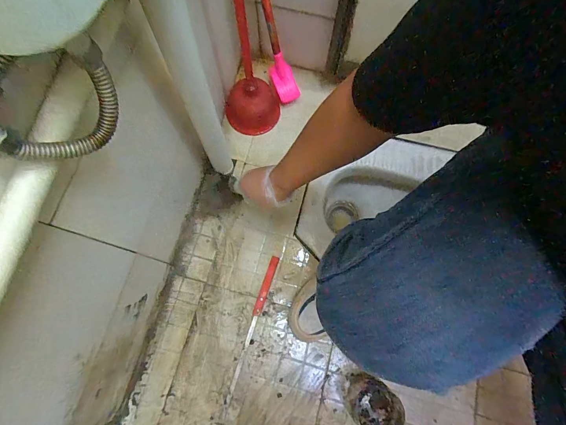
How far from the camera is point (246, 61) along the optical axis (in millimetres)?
700

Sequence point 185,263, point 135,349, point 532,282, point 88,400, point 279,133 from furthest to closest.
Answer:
1. point 279,133
2. point 185,263
3. point 135,349
4. point 88,400
5. point 532,282

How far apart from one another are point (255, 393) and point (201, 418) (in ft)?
0.373

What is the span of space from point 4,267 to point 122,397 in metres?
0.443

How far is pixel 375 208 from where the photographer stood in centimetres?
81.3

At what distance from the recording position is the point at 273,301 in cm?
67.5

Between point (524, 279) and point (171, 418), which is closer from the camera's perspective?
point (524, 279)

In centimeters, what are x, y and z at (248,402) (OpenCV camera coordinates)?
(-6.7, 37.2, 61.9)

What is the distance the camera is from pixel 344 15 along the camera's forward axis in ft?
1.907

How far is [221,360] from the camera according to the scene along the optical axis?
64.1cm

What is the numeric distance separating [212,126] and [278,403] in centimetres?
59.8

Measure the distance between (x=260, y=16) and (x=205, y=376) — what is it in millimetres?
758

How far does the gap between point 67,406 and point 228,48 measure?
0.673m

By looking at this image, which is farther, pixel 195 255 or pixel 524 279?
pixel 195 255

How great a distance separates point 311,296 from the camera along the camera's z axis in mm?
637

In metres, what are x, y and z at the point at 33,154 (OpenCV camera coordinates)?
(-0.208, -0.049, 0.263)

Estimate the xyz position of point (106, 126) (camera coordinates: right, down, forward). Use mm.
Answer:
(-168, -82, 301)

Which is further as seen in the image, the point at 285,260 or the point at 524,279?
the point at 285,260

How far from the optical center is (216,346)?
0.648 meters

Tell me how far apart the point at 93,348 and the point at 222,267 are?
280 millimetres

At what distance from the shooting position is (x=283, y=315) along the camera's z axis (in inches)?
26.29

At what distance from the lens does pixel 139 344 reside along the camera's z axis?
615 millimetres

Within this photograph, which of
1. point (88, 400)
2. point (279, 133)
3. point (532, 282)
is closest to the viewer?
point (532, 282)
